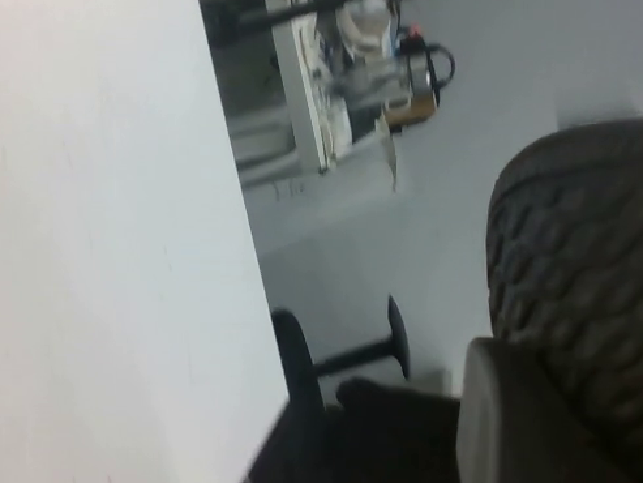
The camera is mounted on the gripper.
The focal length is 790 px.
1. Depth comparison between pixel <226, 396> and the sole at <603, 283>: which is farther?
Pixel <226, 396>
2. Figure out whether pixel <347, 299> or pixel <321, 114> is nearer the camera.
Pixel <321, 114>
3. Farther one, pixel <270, 372> or pixel <480, 26>?
Pixel <480, 26>
